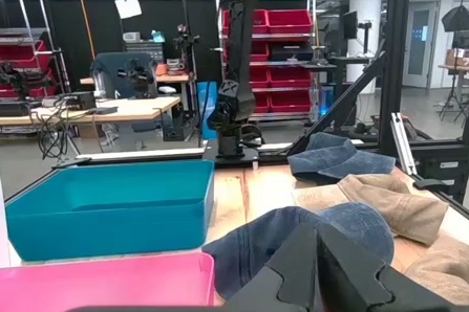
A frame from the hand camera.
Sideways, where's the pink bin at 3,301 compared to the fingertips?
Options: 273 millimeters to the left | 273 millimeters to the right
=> 273 millimeters to the left
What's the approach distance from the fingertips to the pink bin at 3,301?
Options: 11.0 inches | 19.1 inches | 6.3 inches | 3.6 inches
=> 6.3 inches
